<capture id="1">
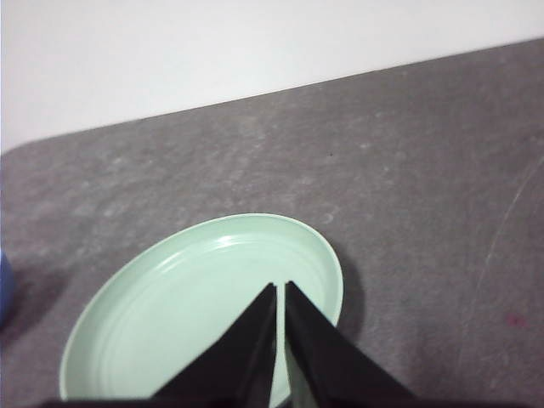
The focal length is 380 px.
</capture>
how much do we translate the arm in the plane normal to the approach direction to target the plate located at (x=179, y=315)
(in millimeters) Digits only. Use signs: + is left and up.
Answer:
(80, -121)
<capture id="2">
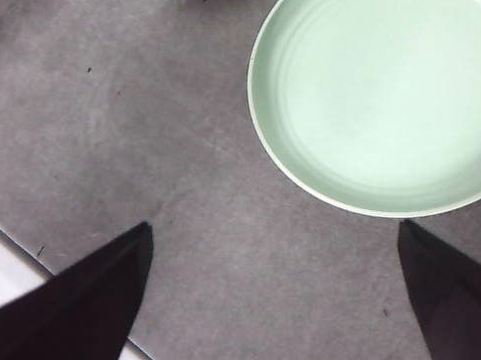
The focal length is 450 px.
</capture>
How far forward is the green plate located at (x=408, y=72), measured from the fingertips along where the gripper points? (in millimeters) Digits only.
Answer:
205
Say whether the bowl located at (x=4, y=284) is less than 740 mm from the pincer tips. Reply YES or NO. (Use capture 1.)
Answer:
YES.
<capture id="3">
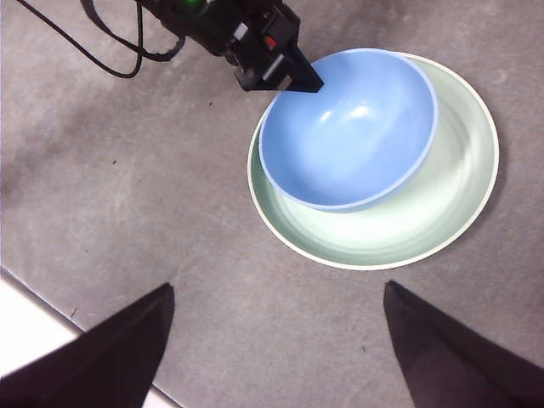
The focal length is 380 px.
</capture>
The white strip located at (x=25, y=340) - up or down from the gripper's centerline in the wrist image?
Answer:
down
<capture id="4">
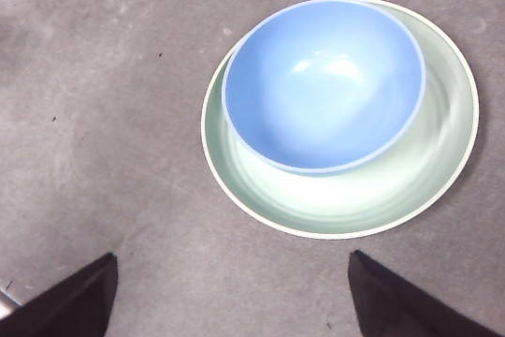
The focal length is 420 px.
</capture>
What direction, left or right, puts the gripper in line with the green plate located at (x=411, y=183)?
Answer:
right
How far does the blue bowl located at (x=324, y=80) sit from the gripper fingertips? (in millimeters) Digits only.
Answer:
269
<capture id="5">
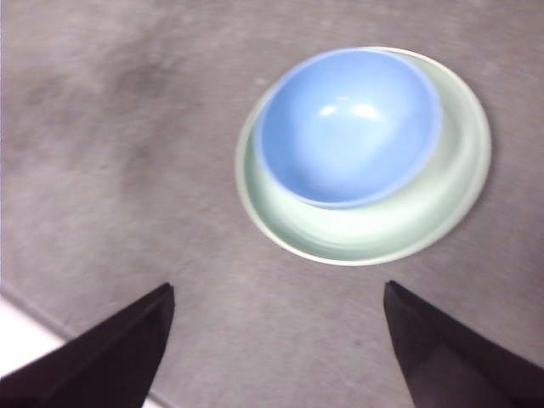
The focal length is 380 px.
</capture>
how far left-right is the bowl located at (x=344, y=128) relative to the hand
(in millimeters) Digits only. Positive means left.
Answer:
-61
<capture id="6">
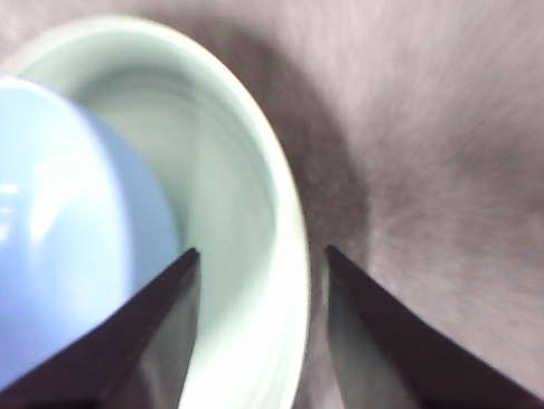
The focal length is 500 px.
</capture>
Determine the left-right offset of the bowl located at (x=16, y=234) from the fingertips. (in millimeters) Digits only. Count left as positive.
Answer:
107
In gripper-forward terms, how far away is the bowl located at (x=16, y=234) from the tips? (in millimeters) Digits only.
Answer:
89
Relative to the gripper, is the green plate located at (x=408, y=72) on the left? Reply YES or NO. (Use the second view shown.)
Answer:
NO.
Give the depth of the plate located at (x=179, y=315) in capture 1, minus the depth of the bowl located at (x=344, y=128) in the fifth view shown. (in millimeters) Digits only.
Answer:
-56
